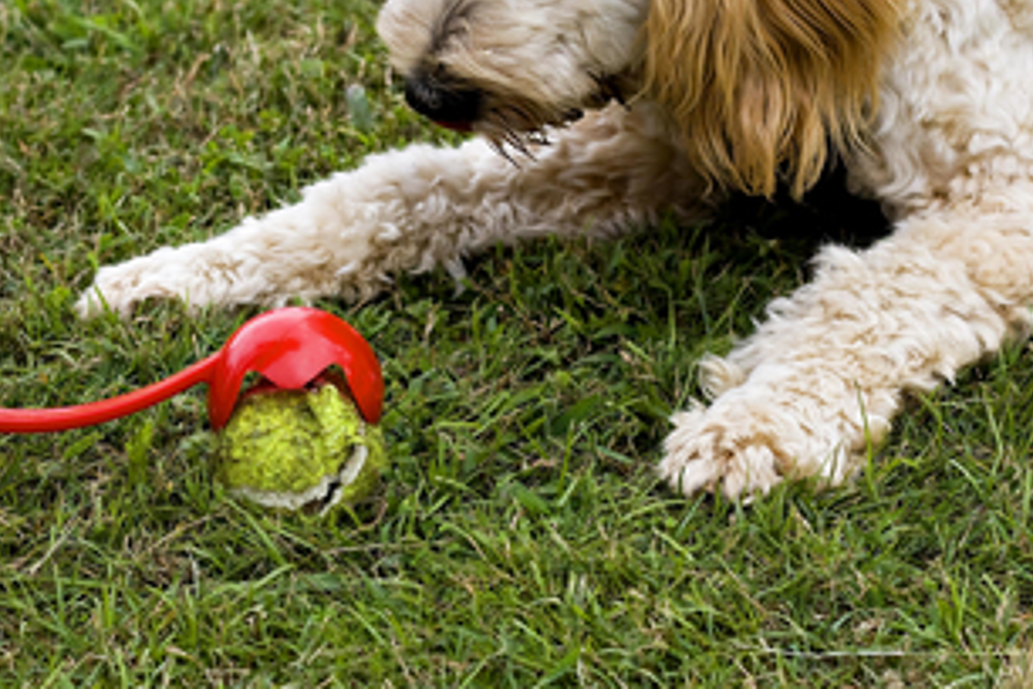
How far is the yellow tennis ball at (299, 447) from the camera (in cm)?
271.3
